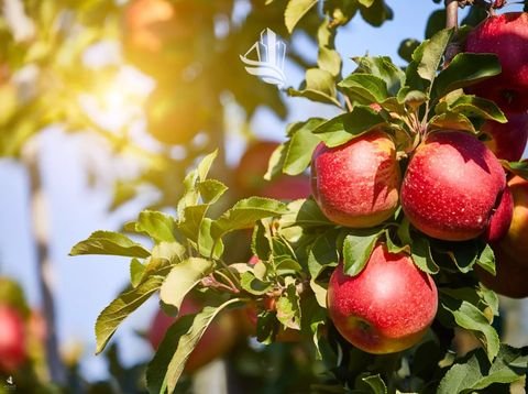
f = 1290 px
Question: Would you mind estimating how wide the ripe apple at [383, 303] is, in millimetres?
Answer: 75 millimetres.

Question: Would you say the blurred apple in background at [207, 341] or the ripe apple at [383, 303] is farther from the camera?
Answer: The blurred apple in background.

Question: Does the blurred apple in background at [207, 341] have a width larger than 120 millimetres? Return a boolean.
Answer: False

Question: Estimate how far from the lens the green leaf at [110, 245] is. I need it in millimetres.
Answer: 886 millimetres.

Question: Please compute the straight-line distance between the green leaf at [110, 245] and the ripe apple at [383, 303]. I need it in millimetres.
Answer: 191 millimetres.

